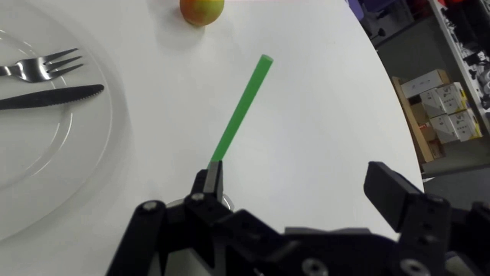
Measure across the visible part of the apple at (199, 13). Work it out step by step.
Actual size ≈ 6.1 cm
Edges: (182, 13), (221, 13)
Size in pixels = 221 - 182 = 39 px
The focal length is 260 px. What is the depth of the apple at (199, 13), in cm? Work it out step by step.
Depth = focal length · actual size / size in pixels = 260 · 6.1 / 39 = 40.7 cm
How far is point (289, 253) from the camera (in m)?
0.07
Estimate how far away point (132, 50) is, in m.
0.36
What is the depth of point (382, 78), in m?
0.82
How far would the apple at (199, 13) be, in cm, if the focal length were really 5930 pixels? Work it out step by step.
Depth = focal length · actual size / size in pixels = 5930 · 6.1 / 39 = 927.5 cm
